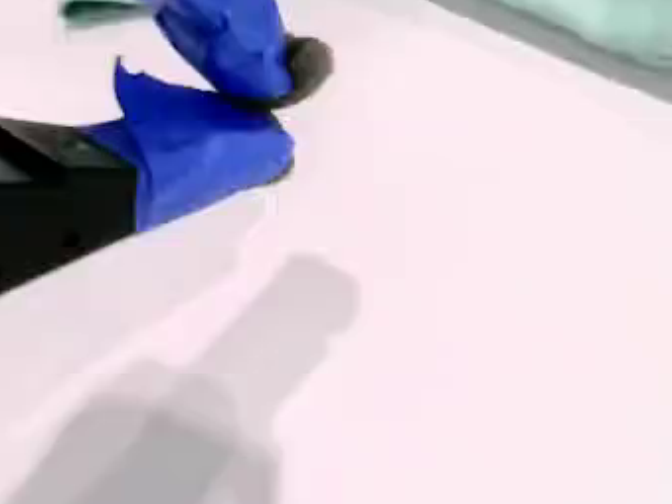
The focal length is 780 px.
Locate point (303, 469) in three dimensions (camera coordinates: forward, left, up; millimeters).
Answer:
(129, 5, -35)

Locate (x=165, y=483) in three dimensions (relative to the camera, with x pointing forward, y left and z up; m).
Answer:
(0.135, 0.029, -0.039)

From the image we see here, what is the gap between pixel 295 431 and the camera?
133mm

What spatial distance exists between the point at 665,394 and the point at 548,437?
1.8 cm

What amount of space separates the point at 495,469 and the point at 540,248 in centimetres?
3.8

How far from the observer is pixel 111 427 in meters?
0.14

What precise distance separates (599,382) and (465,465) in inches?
0.95

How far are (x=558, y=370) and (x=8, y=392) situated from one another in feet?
0.34

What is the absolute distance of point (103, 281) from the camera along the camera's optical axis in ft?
0.53

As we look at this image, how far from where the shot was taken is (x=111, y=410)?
0.14 metres

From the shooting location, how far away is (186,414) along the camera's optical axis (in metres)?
0.14

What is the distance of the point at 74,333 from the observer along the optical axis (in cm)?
15.7

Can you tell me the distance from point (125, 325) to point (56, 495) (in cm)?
3.3

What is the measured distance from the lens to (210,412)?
0.14m

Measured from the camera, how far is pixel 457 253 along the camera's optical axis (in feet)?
0.46

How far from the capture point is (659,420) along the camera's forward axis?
11.5 cm

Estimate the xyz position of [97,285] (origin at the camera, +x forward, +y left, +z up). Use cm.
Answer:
(16.1, 4.9, -0.7)
